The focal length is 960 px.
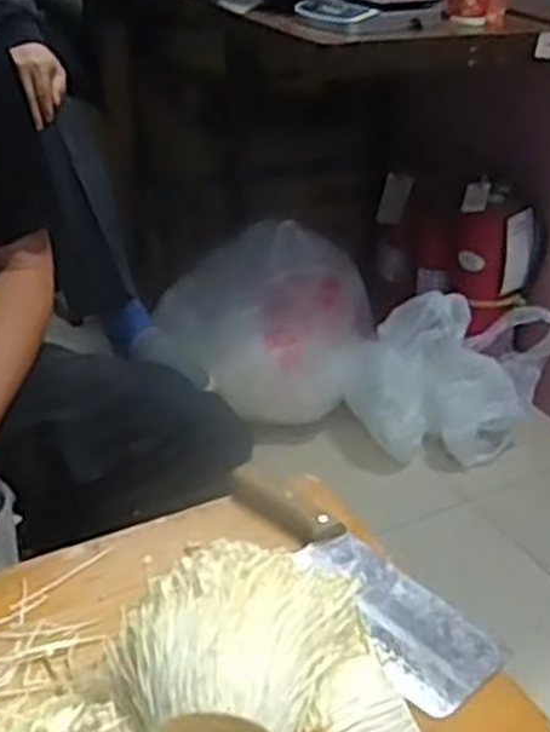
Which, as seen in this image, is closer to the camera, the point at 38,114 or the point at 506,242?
the point at 38,114

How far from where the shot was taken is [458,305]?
5.889 ft

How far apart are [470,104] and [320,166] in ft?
1.517

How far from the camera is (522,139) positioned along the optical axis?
178.8 cm

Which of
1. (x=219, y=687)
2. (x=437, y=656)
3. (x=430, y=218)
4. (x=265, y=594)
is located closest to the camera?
(x=219, y=687)

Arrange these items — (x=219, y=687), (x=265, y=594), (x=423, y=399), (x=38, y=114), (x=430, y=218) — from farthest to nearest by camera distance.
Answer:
(x=430, y=218) → (x=423, y=399) → (x=38, y=114) → (x=265, y=594) → (x=219, y=687)

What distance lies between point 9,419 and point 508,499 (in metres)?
1.032

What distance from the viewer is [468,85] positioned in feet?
6.033

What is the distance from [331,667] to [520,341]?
4.683ft

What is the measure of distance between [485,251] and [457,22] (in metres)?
0.537

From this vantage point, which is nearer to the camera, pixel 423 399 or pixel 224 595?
pixel 224 595

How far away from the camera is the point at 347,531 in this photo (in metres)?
0.854

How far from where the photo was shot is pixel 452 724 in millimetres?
698

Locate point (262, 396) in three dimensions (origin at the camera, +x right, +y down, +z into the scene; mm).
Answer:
(-22, 55, 1782)

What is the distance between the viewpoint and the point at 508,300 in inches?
75.65

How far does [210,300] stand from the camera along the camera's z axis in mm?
1751

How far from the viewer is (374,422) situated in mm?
1772

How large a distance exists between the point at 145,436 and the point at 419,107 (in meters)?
1.190

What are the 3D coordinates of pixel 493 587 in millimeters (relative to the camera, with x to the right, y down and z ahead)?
(358, 361, 1572)

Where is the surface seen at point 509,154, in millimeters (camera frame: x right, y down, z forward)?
(455, -411, 1813)

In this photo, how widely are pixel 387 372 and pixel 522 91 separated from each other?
23.37 inches

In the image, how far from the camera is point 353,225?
225.2 cm

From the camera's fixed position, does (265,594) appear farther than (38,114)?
No
